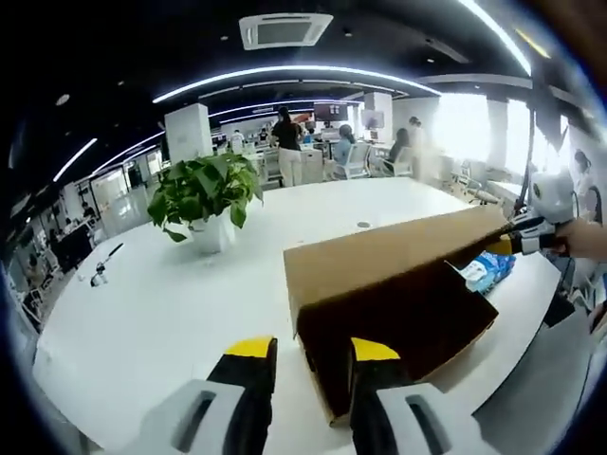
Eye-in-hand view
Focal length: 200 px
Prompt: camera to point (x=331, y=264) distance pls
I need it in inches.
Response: 5.1

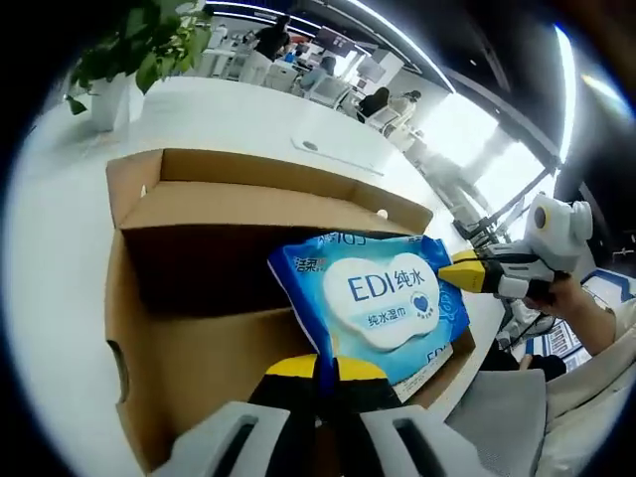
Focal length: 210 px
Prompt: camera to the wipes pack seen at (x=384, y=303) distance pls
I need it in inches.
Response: 5.4

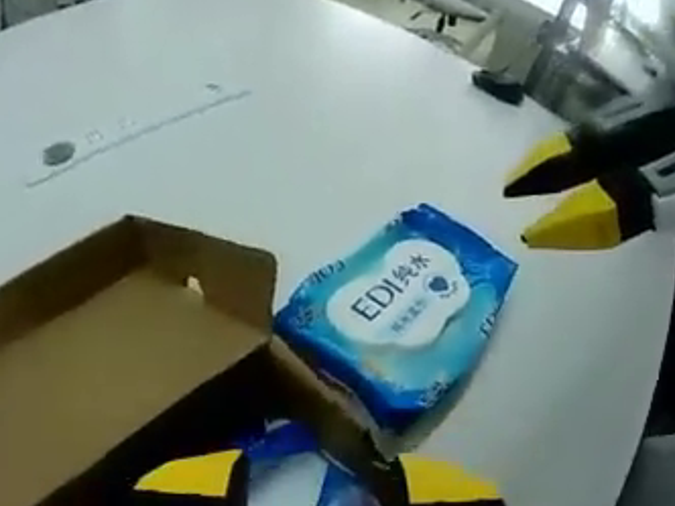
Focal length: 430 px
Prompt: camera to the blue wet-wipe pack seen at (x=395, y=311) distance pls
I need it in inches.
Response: 10.9

